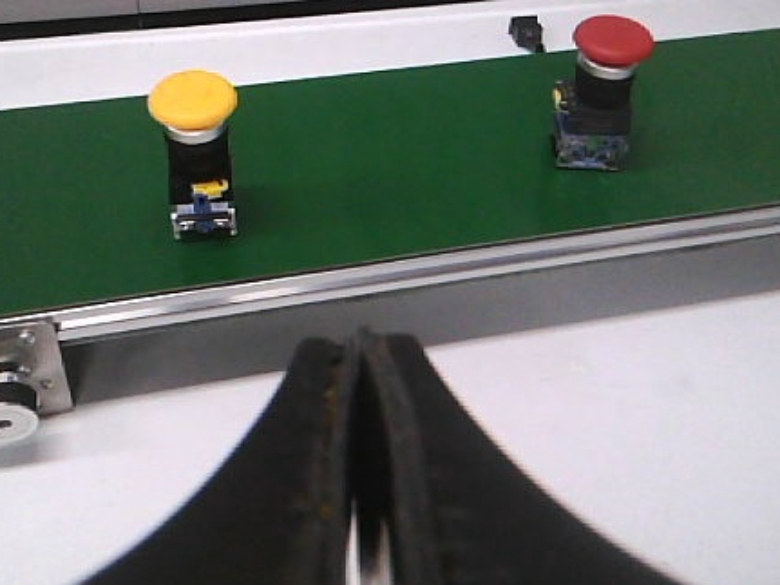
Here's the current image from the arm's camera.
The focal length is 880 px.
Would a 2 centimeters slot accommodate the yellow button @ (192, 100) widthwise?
No

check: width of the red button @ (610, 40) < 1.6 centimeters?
No

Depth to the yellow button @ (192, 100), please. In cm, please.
Looks like 38.8 centimeters.

